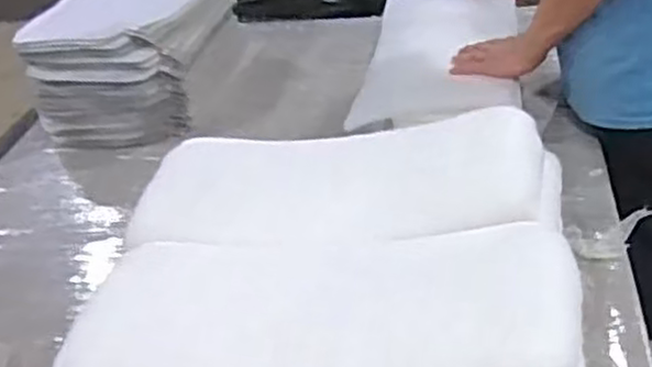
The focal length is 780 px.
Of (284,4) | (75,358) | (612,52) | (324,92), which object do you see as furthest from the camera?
(284,4)

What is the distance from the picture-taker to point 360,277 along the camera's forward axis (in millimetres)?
711

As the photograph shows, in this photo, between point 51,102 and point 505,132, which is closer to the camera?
point 505,132

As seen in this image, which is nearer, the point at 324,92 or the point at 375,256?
the point at 375,256

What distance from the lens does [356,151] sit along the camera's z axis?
88.1 centimetres

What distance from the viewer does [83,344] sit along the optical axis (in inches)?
27.36

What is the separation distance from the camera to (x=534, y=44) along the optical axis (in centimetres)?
112.9

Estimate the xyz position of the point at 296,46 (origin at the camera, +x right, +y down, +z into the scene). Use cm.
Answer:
(-5.8, -27.7, 162.0)

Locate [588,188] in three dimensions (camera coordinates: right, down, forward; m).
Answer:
(0.360, 0.006, 1.039)

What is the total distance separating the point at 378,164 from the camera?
2.799 feet

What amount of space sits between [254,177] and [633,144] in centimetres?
60.5

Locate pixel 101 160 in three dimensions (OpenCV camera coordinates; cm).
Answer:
(-38.1, -3.7, 139.0)

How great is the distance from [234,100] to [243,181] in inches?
23.78

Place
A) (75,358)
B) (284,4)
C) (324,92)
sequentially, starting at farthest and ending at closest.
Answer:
(284,4) → (324,92) → (75,358)

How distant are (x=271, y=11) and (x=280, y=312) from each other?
6.856 ft

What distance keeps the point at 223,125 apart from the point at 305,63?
0.269m

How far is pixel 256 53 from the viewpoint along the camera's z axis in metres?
1.616

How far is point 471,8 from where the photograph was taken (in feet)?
4.858

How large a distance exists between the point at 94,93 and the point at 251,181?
1.826 ft

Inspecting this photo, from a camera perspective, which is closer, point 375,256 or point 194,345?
point 194,345

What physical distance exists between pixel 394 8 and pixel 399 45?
0.465 ft

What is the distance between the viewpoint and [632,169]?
116.6cm

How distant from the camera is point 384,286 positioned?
2.288 ft
